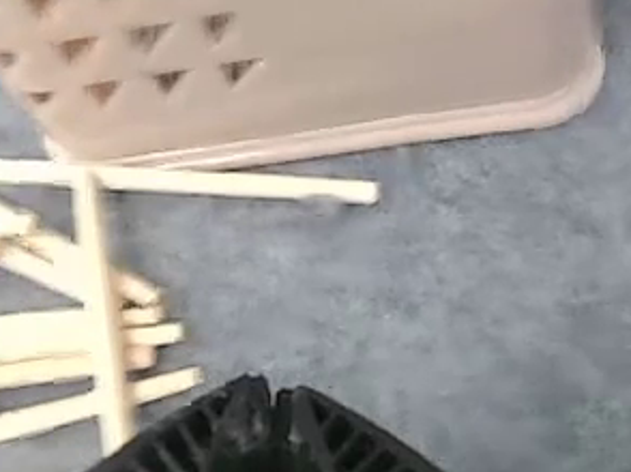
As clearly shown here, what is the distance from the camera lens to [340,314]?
0.735ft

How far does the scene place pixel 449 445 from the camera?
0.204 meters

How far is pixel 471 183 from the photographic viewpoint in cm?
23.4

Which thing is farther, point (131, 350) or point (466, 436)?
point (131, 350)

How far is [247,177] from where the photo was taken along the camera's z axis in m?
0.240

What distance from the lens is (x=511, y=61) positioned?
0.725 ft

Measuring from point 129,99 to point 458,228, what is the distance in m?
0.082

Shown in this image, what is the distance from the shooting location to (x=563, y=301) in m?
0.215

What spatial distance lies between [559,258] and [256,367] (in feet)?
0.242

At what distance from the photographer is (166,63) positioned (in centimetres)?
21.5

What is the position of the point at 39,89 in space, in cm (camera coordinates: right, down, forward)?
(-6.2, -3.3, 22.2)

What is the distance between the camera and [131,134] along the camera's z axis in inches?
9.40

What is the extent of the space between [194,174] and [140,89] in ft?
0.095

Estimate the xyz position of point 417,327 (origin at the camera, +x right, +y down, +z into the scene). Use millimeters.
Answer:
(23, 21, 219)

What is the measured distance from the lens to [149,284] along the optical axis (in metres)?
0.238

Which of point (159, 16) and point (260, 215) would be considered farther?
point (260, 215)

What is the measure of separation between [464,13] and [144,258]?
98mm

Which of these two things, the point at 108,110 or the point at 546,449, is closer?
the point at 546,449

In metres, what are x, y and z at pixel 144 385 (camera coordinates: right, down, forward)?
(-0.039, 0.034, 0.222)

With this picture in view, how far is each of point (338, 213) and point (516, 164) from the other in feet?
0.148

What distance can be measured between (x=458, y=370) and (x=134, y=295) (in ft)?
0.258
